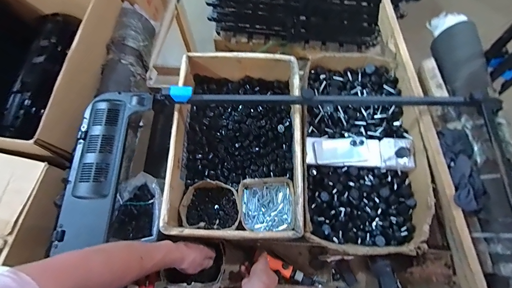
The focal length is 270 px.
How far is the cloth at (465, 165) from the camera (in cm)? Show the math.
Endpoints: (453, 129), (474, 212)
True span ≈ 22.3 cm
Span in pixels = √((474 − 453)² + (212 − 129)²) = 86 px
Depth = focal length × true span / span in pixels = 270 × 22.3 / 86 = 70.0 cm
